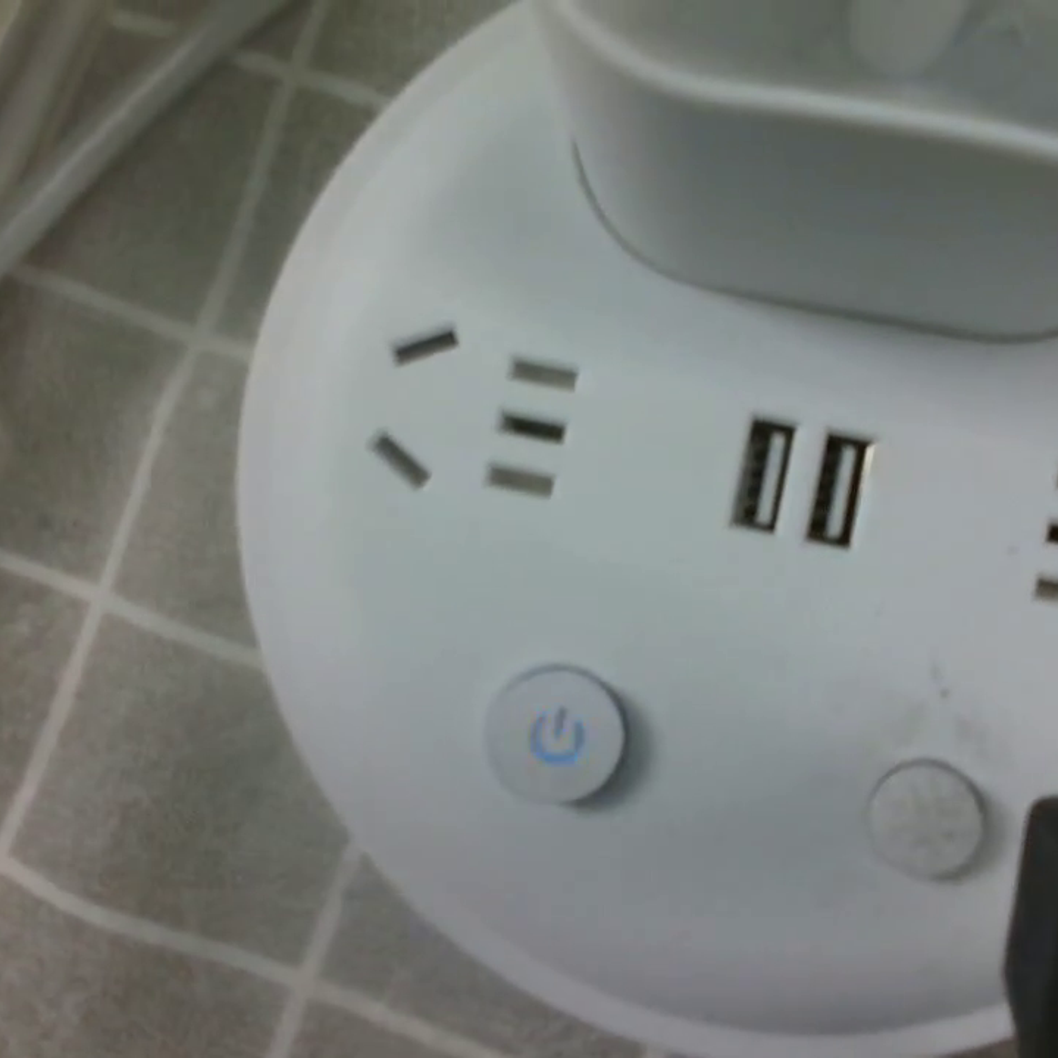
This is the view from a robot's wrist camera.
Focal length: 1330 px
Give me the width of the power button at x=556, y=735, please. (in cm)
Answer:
1.6
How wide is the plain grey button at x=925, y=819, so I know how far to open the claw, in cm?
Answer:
1.3
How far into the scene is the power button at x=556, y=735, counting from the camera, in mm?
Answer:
148
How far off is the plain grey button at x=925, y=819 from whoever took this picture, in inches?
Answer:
5.8
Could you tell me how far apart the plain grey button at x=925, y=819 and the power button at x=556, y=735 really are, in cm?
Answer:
4.2
